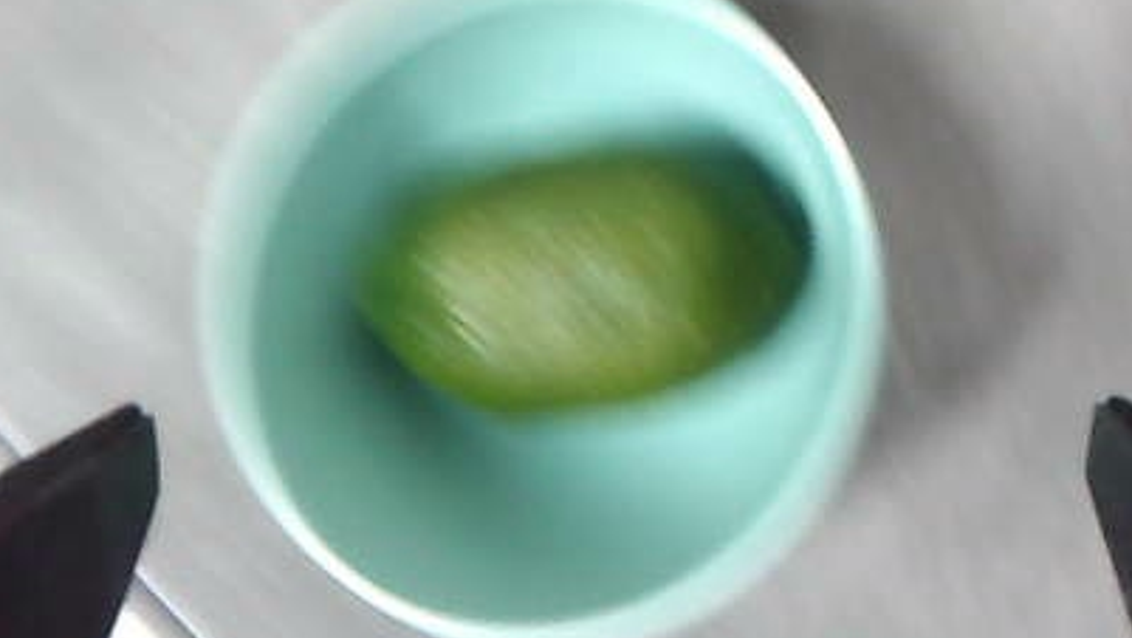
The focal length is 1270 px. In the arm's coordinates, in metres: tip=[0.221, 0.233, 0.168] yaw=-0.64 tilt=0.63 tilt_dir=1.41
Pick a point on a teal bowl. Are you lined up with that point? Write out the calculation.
Teal bowl: pixel (664, 501)
Spot straight below the gripper: (803, 415)
Offset right in the image ≈ -0.033 m
Offset up in the image ≈ -0.018 m
Image right, in the arm's axes = (cos(yaw), sin(yaw)) = (cos(-0.64), sin(-0.64)) = (0.802, -0.597)
Image up, in the arm's axes = (-sin(yaw), cos(yaw)) = (0.597, 0.802)
Move = offset right × image right + offset up × image up = -0.033 × (0.802, -0.597) + (-0.018) × (0.597, 0.802) = (-0.037, 0.005) m
Goal = tip + move = (0.221, 0.233) + (-0.037, 0.005) = (0.184, 0.238) m
Distance to move = √((-0.037)² + 0.005²) = 0.037 m
Lined up (within 0.02 m)? 0.037 ≥ 0.02, so no
